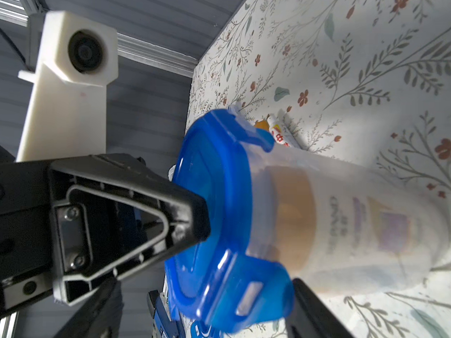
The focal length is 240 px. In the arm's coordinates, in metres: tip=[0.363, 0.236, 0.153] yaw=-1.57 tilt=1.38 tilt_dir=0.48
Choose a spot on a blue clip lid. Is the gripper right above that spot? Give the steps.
Blue clip lid: at (212, 271)
Where the gripper would land: (435, 306)
Gap right in the image ≈ 0.013 m, ignoring height (the point only appears left of the landing spot because of the viewpoint)
Gap up in the image ≈ 0.005 m
Image right, in the arm's axes = (cos(yaw), sin(yaw)) = (cos(-1.57), sin(-1.57)) = (0.001, -1.000)
Image up, in the arm's axes = (-sin(yaw), cos(yaw)) = (1.000, 0.001)
Move = gap right × image right + gap up × image up = 0.013 × (0.001, -1.000) + 0.005 × (1.000, 0.001) = (0.005, -0.013) m
Target = tip + move = (0.363, 0.236) + (0.005, -0.013) = (0.368, 0.223) m
Length of the move = √(0.005² + (-0.013)²) = 0.014 m
Lined up (within 0.02 m)? 0.014 < 0.02, so yes
